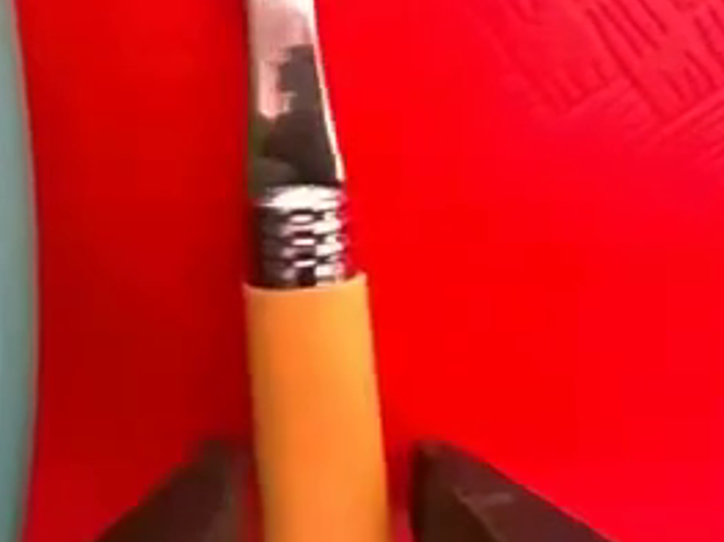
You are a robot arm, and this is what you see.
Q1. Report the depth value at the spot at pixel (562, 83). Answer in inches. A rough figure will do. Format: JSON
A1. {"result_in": 4}

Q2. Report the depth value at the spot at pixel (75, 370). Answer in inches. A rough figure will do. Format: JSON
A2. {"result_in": 4}

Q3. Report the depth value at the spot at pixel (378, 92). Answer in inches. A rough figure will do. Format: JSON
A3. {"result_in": 4}

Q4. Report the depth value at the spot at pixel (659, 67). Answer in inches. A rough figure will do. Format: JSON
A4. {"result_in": 4}

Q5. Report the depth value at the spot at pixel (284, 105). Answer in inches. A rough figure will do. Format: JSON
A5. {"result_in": 4}

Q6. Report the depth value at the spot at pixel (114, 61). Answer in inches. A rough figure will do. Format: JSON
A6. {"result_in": 4}

